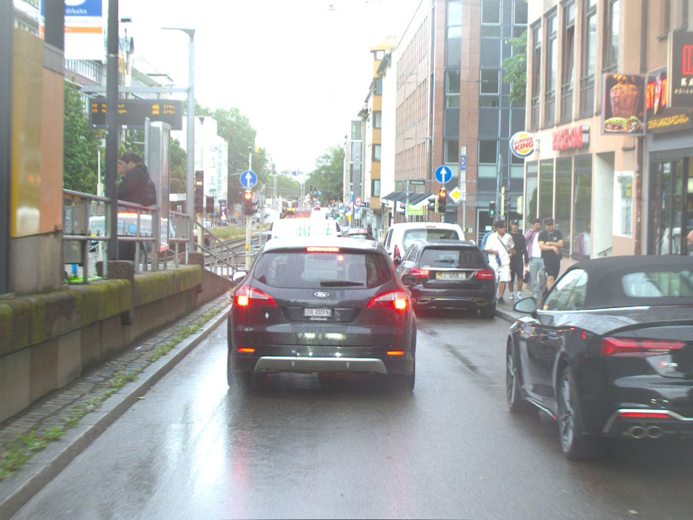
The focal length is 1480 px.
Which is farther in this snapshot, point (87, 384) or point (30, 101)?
point (87, 384)

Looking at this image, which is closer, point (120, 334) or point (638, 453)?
point (638, 453)

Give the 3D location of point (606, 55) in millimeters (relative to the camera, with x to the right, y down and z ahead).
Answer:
(5097, -3981, 29101)

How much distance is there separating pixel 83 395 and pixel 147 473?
3.36m

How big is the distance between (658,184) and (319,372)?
12.9m

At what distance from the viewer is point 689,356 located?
932cm

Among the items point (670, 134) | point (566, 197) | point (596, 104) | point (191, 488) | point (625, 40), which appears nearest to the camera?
point (191, 488)

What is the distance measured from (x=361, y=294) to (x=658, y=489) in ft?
14.7

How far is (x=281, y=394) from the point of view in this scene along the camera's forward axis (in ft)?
44.3

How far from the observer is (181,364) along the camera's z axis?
53.7ft

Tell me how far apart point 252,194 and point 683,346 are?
140 feet

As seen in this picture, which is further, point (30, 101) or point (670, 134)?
point (670, 134)

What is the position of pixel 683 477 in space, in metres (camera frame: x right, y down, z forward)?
(2.12, 1.35, 9.34)

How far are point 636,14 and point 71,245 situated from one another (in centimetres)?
1625

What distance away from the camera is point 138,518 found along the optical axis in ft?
26.2

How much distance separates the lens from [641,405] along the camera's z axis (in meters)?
9.33

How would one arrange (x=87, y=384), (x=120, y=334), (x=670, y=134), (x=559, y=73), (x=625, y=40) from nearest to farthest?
(x=87, y=384)
(x=120, y=334)
(x=670, y=134)
(x=625, y=40)
(x=559, y=73)

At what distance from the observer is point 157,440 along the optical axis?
433 inches

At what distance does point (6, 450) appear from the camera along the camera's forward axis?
9436mm

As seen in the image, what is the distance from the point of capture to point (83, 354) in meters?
13.4

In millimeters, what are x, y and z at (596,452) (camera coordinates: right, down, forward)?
(1635, 1249, 9724)

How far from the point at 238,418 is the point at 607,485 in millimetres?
4144

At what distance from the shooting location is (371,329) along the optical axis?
13177mm
